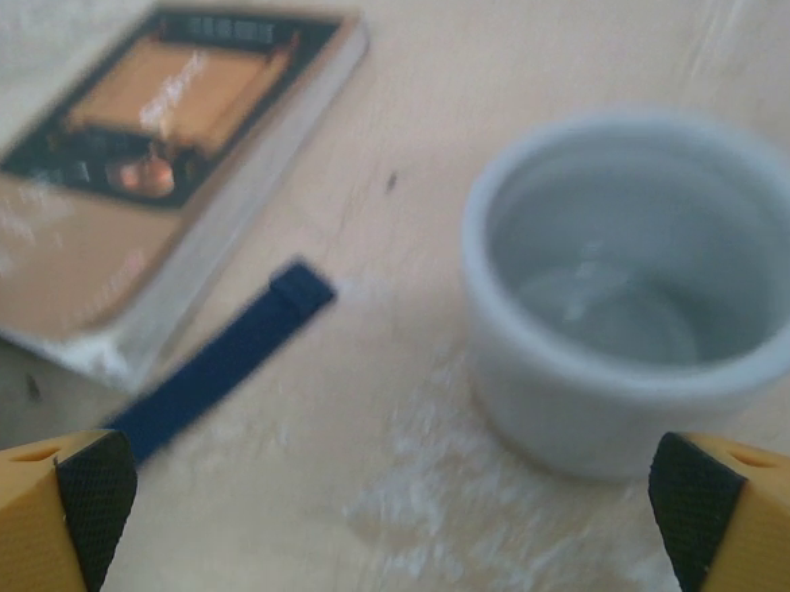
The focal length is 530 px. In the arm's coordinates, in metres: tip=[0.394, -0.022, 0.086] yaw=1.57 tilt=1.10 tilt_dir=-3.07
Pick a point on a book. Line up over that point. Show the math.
Book: pixel (161, 120)
Where the gripper would land: (432, 538)
Gap right in the picture ~ -0.117 m
Gap up in the picture ~ 0.175 m
Picture right, in the arm's axes = (cos(yaw), sin(yaw)) = (cos(1.57), sin(1.57)) = (0.001, 1.000)
Picture up, in the arm's axes = (-sin(yaw), cos(yaw)) = (-1.000, 0.001)
Move = gap right * picture right + gap up * picture up = -0.117 * (0.001, 1.000) + 0.175 * (-1.000, 0.001) = (-0.175, -0.117) m
New position = tip + move = (0.394, -0.022) + (-0.175, -0.117) = (0.219, -0.139) m
Distance to move = sqrt((-0.175)**2 + (-0.117)**2) = 0.211 m
Already lined up (within 0.02 m)? 0.211 >= 0.02, so no
